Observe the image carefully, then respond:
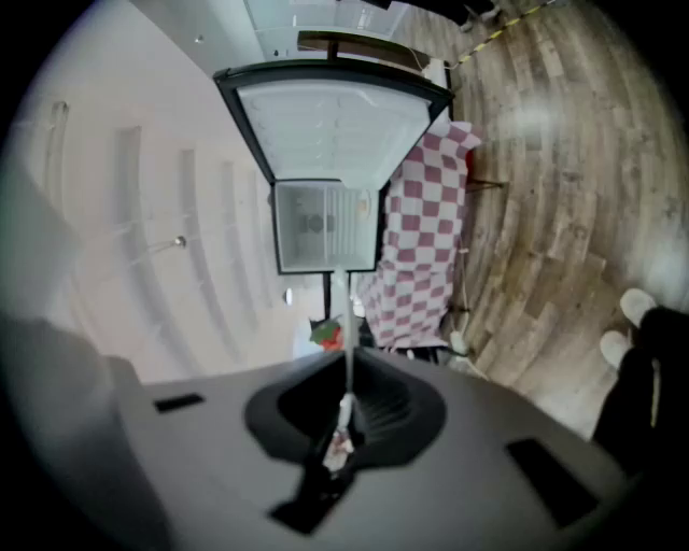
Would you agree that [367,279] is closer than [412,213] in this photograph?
No

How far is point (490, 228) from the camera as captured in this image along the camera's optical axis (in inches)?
31.60

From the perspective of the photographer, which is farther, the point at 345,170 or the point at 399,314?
the point at 399,314

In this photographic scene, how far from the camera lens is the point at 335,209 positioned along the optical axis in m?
0.809

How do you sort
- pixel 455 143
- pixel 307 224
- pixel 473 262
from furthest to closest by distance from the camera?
1. pixel 473 262
2. pixel 307 224
3. pixel 455 143

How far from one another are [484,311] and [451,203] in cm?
77.9

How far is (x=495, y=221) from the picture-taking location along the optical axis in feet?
2.481

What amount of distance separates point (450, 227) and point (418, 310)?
0.425 metres

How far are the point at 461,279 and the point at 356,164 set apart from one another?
1104 mm

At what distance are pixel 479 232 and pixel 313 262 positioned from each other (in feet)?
3.499

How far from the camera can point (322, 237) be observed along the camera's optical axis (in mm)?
850

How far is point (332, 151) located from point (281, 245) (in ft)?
1.344

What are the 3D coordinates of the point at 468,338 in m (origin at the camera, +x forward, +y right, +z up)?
(0.995, 0.900, -0.492)

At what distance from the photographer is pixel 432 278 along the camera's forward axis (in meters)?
0.707

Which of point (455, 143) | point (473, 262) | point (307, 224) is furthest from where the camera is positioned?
point (473, 262)

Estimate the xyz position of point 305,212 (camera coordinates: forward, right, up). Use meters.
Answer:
(0.790, -0.220, 0.309)

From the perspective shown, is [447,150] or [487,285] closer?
[447,150]

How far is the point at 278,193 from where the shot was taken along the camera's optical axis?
56.7 cm

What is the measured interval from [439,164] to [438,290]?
56.8 cm

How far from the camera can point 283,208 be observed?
656mm

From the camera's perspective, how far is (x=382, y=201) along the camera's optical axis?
64.4 cm

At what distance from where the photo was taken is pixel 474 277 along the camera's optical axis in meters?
0.962

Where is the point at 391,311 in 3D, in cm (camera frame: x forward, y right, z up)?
(74.5, 20.6, -18.6)
